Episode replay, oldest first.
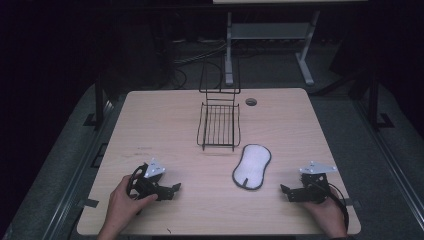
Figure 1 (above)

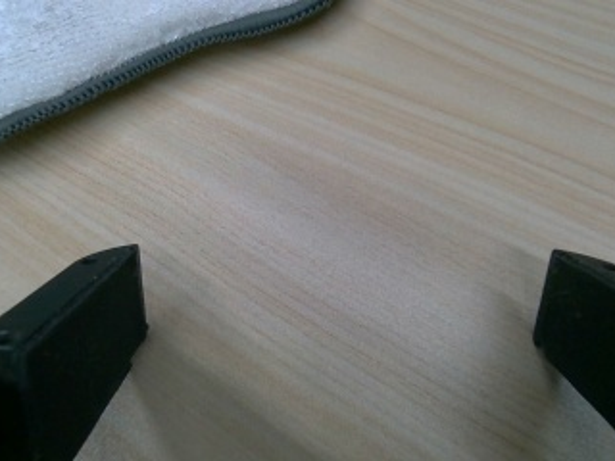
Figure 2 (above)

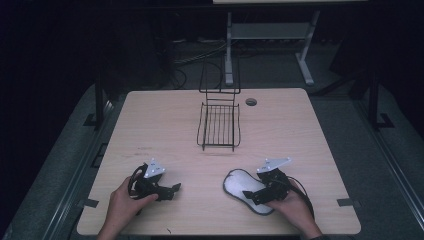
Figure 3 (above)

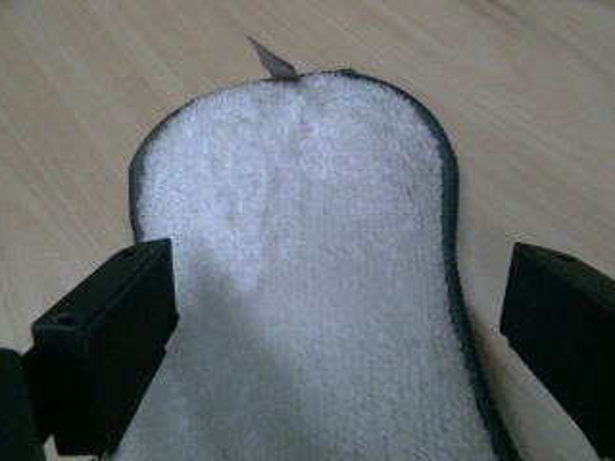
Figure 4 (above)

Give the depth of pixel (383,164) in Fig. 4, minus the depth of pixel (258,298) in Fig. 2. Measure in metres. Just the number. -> 0.029
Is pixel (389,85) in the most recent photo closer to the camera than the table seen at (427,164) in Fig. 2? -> no
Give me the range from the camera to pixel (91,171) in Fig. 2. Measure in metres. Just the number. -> 0.119
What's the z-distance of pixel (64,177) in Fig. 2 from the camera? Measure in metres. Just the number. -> 0.118
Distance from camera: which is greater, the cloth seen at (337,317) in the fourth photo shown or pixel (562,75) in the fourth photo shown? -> pixel (562,75) in the fourth photo shown
